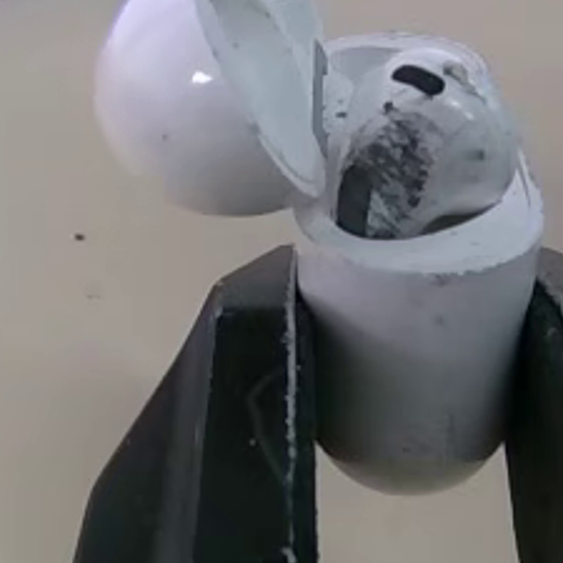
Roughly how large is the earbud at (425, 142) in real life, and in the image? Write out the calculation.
Actual span ≈ 1.4 cm
Opposite edges: (425, 48), (425, 233)
Span in the image = 233 - 48 = 185 px
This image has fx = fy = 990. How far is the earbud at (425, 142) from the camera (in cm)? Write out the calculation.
Distance = focal length · actual span / span in the image = 990 · 1.4 / 185 = 7.5 cm
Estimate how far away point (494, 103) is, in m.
0.08
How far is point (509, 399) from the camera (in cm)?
8.4
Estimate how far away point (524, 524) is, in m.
0.08
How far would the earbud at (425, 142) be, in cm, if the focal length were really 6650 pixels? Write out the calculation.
Distance = focal length · actual span / span in the image = 6650 · 1.4 / 185 = 50.3 cm
